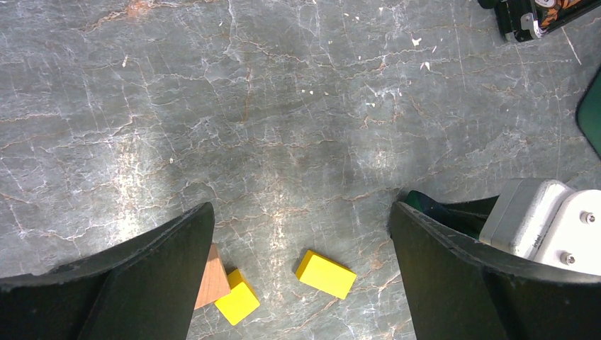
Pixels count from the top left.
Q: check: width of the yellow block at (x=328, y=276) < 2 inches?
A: Yes.
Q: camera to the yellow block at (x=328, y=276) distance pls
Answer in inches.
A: Approx. 10.4 inches.
